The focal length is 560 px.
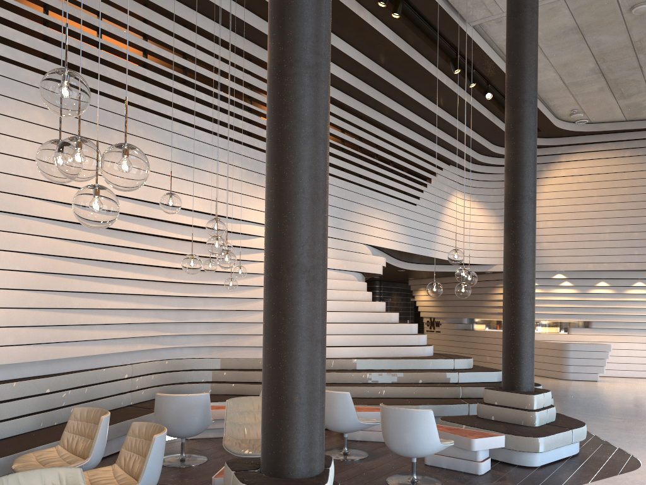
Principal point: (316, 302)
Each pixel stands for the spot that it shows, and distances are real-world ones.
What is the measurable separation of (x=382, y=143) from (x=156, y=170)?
18.5 feet

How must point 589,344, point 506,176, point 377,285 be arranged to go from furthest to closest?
1. point 377,285
2. point 589,344
3. point 506,176

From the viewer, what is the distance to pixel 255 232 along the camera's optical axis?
315 inches

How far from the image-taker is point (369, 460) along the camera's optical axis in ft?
20.2

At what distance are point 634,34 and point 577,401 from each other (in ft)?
20.8

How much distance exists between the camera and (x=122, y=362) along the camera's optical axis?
7.07 meters

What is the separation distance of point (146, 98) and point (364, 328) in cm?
461

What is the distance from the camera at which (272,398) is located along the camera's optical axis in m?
3.14

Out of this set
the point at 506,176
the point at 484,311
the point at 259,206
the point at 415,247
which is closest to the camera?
the point at 506,176

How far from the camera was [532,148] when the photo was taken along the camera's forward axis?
22.0 feet

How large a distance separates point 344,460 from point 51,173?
15.6 feet

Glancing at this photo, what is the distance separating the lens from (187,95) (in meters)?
7.04

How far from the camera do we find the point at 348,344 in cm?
874

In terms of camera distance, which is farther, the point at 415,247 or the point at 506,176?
the point at 415,247

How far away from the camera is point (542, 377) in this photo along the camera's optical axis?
46.7 ft

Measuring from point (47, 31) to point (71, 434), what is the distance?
12.9 ft

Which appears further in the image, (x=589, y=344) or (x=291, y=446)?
(x=589, y=344)

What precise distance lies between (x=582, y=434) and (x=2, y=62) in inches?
282

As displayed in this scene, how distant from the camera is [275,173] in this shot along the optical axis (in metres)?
3.17

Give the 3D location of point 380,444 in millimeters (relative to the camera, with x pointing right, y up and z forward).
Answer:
(788, -1752, 6893)

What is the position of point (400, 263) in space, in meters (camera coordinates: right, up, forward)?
(2.08, 0.96, 13.71)

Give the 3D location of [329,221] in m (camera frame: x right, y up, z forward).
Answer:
(0.22, 1.37, 9.44)

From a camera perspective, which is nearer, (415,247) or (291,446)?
(291,446)
